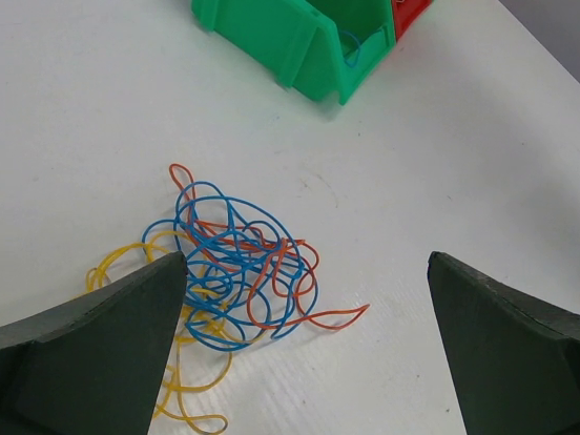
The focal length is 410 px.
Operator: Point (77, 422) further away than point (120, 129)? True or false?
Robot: False.
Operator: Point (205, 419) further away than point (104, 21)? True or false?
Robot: False.
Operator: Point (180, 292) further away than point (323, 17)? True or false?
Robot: False.
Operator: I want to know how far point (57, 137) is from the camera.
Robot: 11.1 inches.
